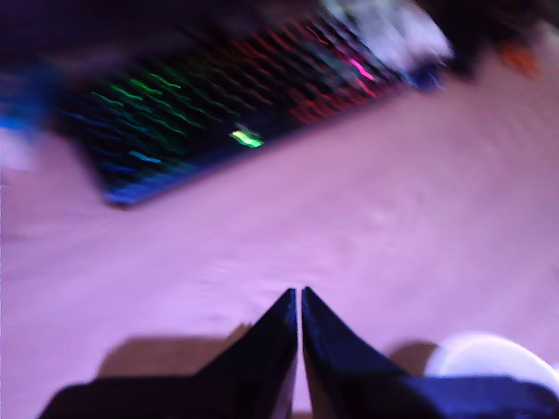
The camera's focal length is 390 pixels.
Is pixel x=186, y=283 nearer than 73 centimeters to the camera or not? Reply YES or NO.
YES

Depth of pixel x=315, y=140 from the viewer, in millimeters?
approximately 425 millimeters

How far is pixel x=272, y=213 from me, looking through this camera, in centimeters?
approximately 36.0 centimeters

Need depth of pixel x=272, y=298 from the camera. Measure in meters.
approximately 0.310 meters

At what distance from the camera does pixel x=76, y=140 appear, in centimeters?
approximately 35.0 centimeters

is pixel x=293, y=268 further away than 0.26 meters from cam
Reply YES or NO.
YES

